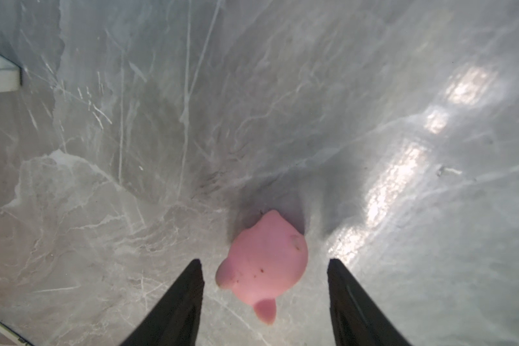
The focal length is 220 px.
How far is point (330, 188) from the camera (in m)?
0.10
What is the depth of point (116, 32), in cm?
10.3
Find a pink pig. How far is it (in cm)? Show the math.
Location: (263, 267)
Edge pixels: (241, 300), (289, 223)
Span in pixels = sqrt((289 - 241)^2 + (300 - 223)^2) = 91 px
Real span: about 3.9 cm
Distance from the camera = focal length * real span / span in pixels = 220 * 3.9 / 91 = 9.4 cm
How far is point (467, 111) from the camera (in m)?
0.08
